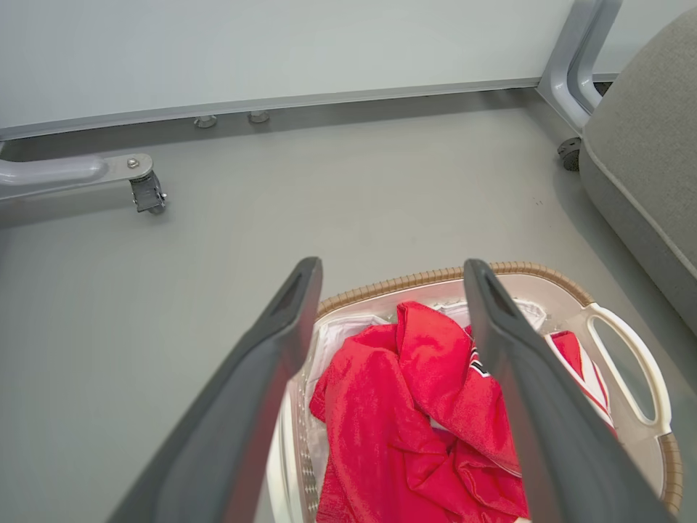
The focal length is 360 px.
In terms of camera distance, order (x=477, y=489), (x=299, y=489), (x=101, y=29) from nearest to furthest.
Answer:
(x=299, y=489)
(x=477, y=489)
(x=101, y=29)

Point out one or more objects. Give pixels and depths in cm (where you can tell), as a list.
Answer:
- clothing (412, 407): 29.1 cm
- basket (633, 377)

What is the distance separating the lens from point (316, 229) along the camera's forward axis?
20.98 inches

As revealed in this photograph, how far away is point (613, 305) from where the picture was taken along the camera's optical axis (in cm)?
46.9

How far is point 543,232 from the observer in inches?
21.17

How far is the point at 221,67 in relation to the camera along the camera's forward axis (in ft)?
1.703

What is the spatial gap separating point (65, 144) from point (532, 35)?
2.682 feet

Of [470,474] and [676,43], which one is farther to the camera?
[676,43]

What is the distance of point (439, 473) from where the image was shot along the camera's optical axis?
289 millimetres

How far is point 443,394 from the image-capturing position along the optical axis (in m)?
0.281

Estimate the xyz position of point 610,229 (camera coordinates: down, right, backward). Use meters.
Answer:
(-0.053, 0.434, -0.544)

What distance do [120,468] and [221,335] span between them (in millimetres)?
158

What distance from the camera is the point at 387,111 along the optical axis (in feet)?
2.274

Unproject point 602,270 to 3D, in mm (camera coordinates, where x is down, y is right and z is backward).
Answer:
(14, 383, -500)

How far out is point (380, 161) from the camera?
615 mm

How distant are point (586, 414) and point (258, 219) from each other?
52.1 cm

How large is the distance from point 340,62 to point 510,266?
424 mm

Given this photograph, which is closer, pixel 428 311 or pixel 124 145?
pixel 428 311
